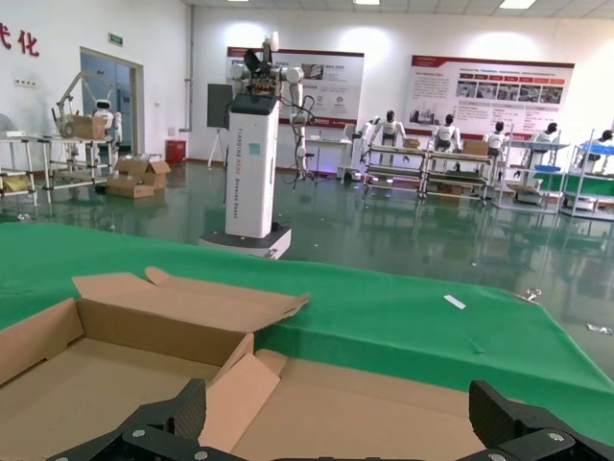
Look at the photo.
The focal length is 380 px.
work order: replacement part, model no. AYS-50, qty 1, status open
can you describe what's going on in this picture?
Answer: it's a view over a table with a green cover and open cardboard boxes, with dark gripper parts showing at the bottom edge. behind it is a big room with a shiny green floor, where a tall white robot stands near the middle. more robots, shelves and tables line the back of the room, with posters on the wall.
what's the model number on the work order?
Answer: the model number is AYS-50.
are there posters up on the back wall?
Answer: yes, there are large posters on the back wall.
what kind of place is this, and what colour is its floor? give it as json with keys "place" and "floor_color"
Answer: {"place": "robotics lab or workshop", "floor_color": "green"}
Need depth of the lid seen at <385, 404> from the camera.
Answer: 1.3 feet
